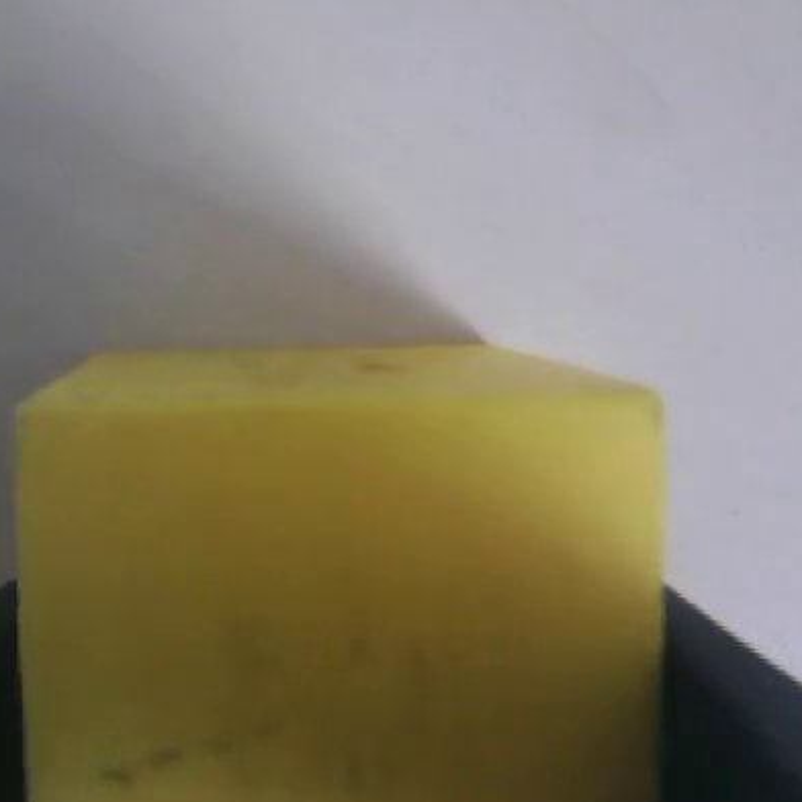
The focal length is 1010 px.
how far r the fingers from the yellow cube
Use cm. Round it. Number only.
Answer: 4
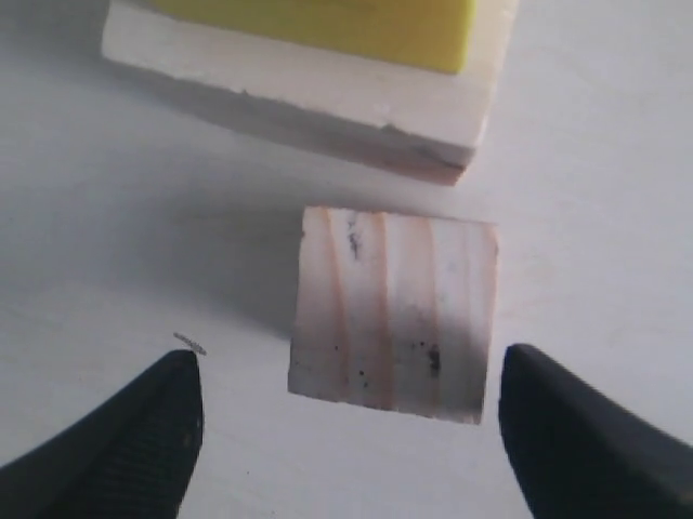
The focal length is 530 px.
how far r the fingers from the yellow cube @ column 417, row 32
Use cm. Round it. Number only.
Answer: 8
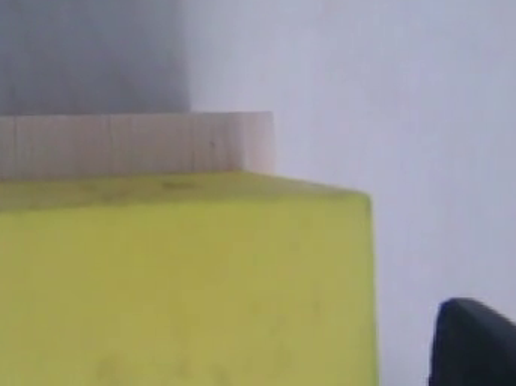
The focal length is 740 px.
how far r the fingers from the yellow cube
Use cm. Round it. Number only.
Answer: 2
